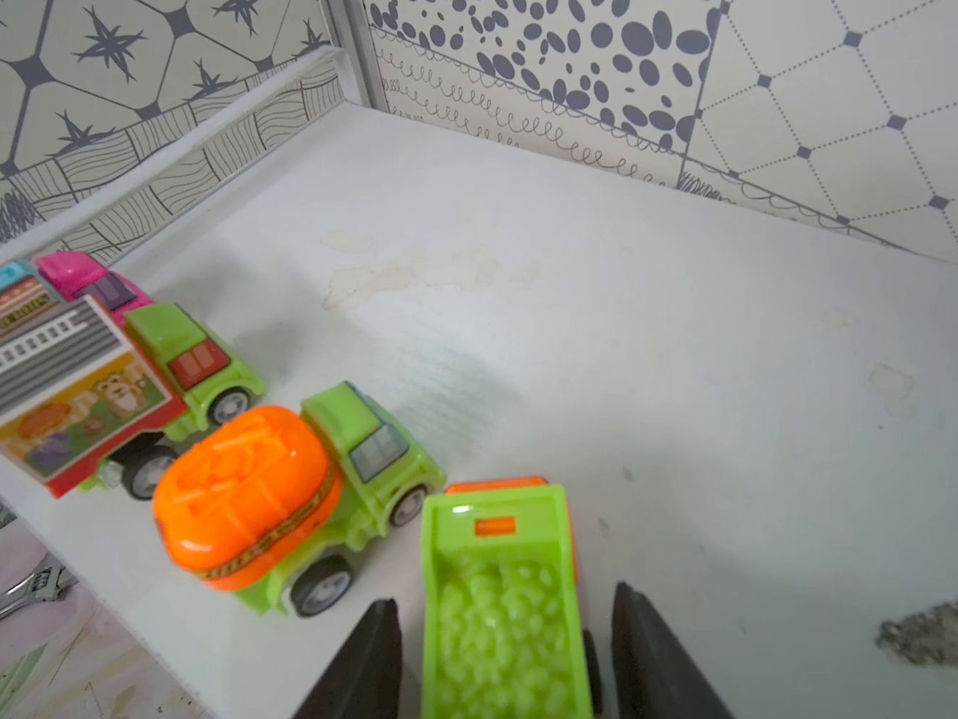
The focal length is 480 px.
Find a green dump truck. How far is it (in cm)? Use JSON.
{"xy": [501, 634], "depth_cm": 8.0}
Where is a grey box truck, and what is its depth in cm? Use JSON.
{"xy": [64, 386], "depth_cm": 9.9}
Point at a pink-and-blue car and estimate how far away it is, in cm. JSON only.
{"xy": [6, 290], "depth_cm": 12.6}
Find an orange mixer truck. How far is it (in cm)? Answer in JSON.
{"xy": [266, 492], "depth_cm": 8.7}
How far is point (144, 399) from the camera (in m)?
0.113
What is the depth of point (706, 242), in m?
0.168
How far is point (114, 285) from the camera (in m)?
0.142
